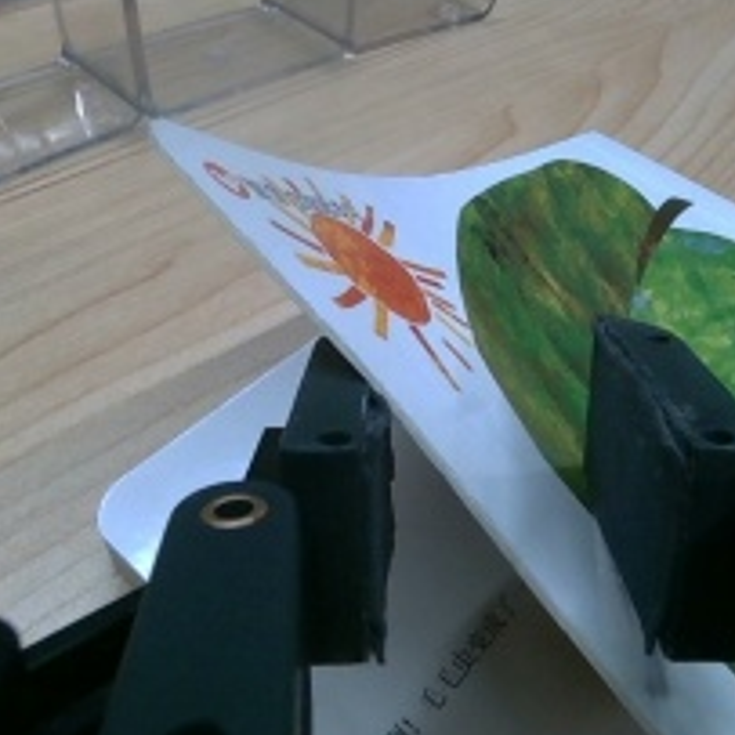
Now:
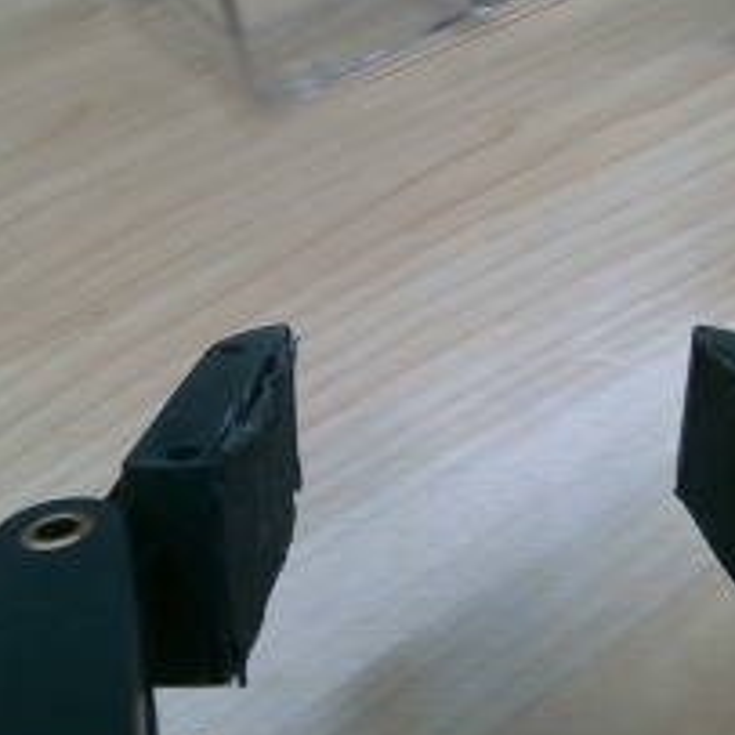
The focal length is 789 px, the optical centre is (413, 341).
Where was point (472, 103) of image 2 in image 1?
[129, 230]
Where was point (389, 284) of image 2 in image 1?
[0, 461]
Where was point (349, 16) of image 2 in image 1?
[2, 114]
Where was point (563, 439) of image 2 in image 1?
hidden
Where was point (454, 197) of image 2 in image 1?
[93, 347]
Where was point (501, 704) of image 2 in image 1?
out of view
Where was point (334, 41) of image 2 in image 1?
out of view
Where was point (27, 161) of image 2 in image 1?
out of view
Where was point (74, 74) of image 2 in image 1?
out of view
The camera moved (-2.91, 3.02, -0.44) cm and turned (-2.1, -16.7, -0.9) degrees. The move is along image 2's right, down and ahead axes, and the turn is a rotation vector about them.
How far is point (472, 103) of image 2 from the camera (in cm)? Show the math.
Match in image 1: (129, 230)
Lens distortion: small
With the camera's turn undone = (129, 230) rotated by (2.1, 16.7, 0.9) degrees = (371, 205)
Parallax in y = 205 - 103 = 102 px
Pixels from centre = 205 - 341 = -136 px
Depth = (focal length * move down - pixels from centre * move ahead) / parallax = (789 * 3.02 - (-136) * (-0.44)) / 102 = (2382.78 - 59.84) / 102 = 2322.94 / 102 = 22.8 cm
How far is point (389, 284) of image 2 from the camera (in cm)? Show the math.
Match in image 1: (0, 461)
Lens distortion: small
With the camera's turn undone = (0, 461) rotated by (2.1, 16.7, 0.9) degrees = (260, 417)
Parallax in y = 417 - 284 = 133 px
Pixels from centre = 417 - 341 = 76 px
Depth = (focal length * move down - pixels from centre * move ahead) / parallax = (789 * 3.02 - 76 * (-0.44)) / 133 = (2382.78 - (-33.44)) / 133 = 2416.22 / 133 = 18.2 cm
